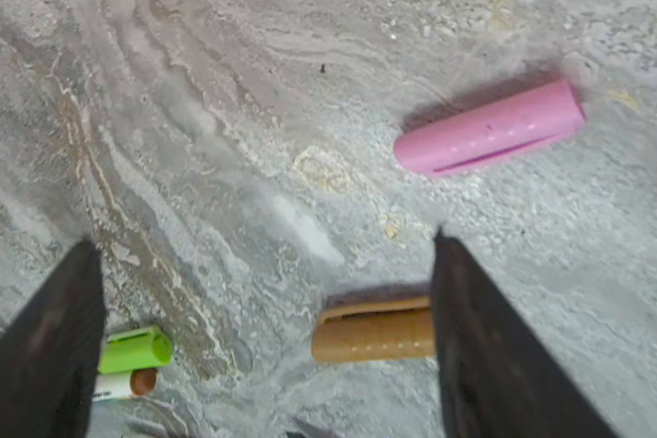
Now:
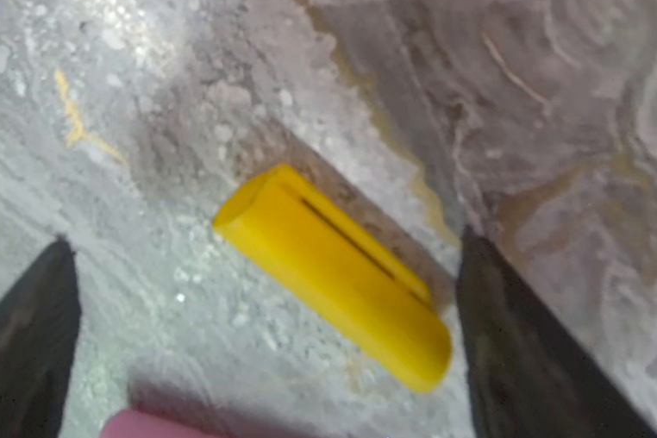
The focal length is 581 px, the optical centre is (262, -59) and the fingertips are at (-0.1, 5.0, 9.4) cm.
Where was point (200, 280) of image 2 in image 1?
[395, 22]
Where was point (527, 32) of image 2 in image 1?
out of view
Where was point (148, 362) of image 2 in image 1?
[400, 98]
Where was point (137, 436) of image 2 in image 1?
[411, 139]
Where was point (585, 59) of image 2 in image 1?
out of view
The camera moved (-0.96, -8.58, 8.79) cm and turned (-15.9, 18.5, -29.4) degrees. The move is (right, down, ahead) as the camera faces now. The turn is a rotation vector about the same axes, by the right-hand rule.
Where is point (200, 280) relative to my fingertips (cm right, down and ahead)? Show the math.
Same point in image 1: (395, 22)
Lens distortion: small
Without the rotation = (395, 22) rotated by (15.9, -18.5, 29.4) degrees = (197, -128)
Disparity in y = -128 − 280 = -408 px
Pixels from centre = -128 − (-59) = -69 px
Depth = (focal length × move down − pixels from centre × move ahead) / disparity = (581 × (-8.58) − (-69) × 8.79) / (-408) = (-4984.98 − (-606.51)) / (-408) = -4378.47 / (-408) = 10.7 cm
Right of the camera ≈ -1.1 cm
Down from the camera ≈ 5.9 cm
From the fingertips = (right, down, depth) − fingertips = (-1.1, 5.9, 10.7) − (-0.1, 5.0, 9.4) = (-1.0, 0.9, 1.3) cm
Between the fingers? maybe
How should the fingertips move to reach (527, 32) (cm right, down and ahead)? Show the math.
Same point in image 1: out of view, so can't triangulate
Depth by eye ≈ 8.4 cm
Right of the camera = (x − centre x) × depth / focal length = (527 − 262) × 8.4 / 581 = 3.8 cm
Down from the camera = (y − centre y) × depth / focal length = (32 − (-59)) × 8.4 / 581 = 1.3 cm
From the fingertips = (right, down, depth) − fingertips = (3.8, 1.3, 8.4) − (-0.1, 5.0, 9.4) = (3.9, -3.7, -1.0) cm
Between the fingers? no
